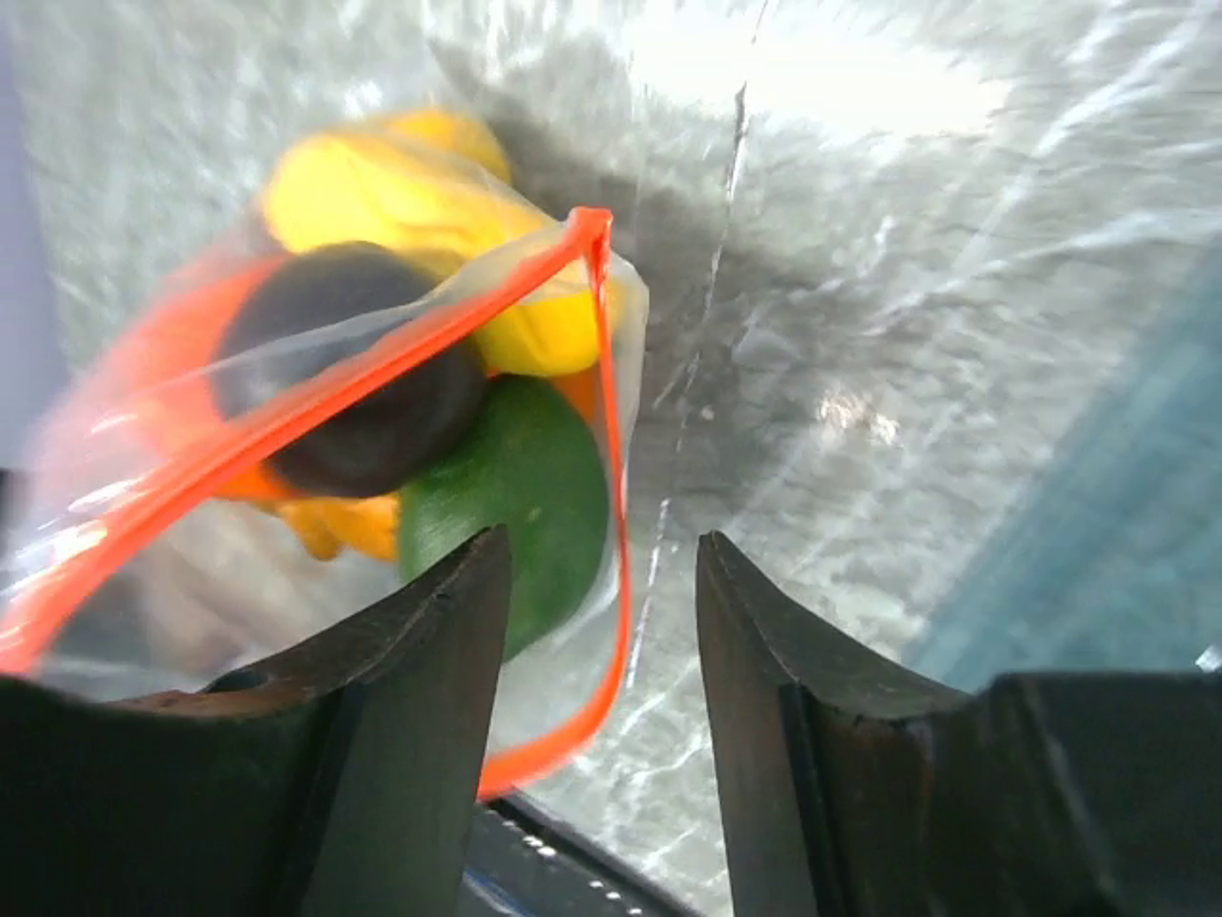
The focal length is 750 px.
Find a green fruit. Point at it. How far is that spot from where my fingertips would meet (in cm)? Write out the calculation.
Where the fingertips would meet: pixel (598, 547), depth ≈ 14.9 cm
Green fruit: pixel (524, 469), depth ≈ 20.6 cm
Ahead = object depth − fingertip depth = 20.6 − 14.9 = 5.7 cm
Right of the fingertips ≈ -2.2 cm
Down from the fingertips ≈ -1.5 cm
Distance = √(ahead² + right² + down²) = √(5.7² + (-2.2)² + (-1.5)²) = 6.3 cm
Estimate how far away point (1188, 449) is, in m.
0.208
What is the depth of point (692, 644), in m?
0.323
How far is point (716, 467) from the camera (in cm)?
29.0
